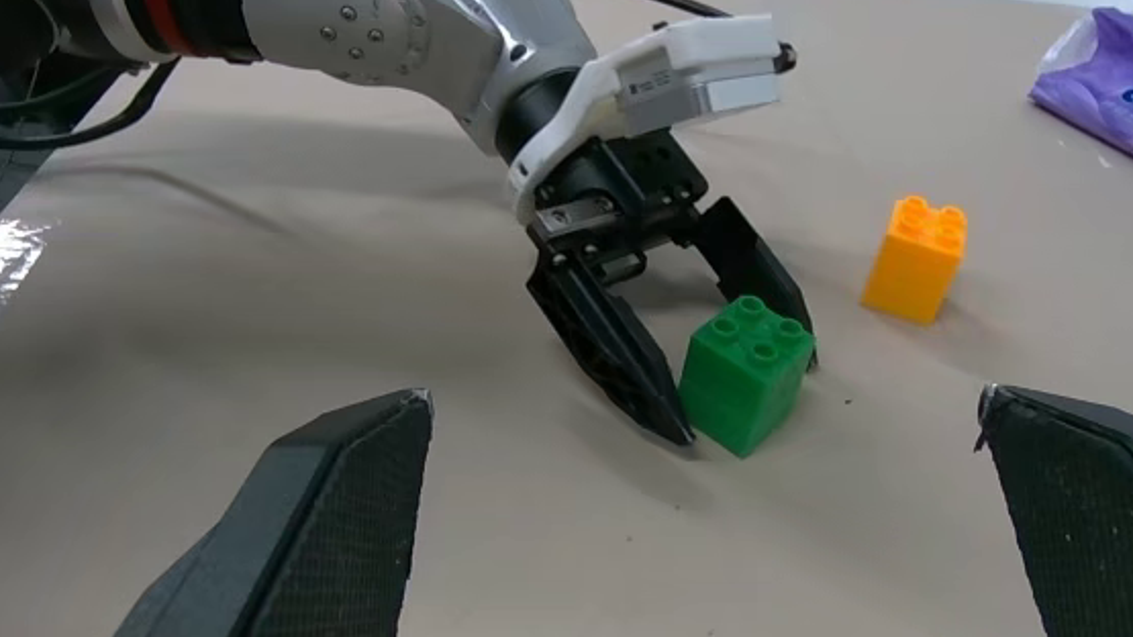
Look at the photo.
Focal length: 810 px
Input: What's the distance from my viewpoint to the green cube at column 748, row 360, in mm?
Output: about 250 mm
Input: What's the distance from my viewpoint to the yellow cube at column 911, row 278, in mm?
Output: about 322 mm
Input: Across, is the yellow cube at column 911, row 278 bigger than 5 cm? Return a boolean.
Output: false
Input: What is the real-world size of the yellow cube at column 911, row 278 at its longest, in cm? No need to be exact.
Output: about 5 cm
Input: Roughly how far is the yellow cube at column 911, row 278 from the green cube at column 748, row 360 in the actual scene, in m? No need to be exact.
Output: about 0.11 m
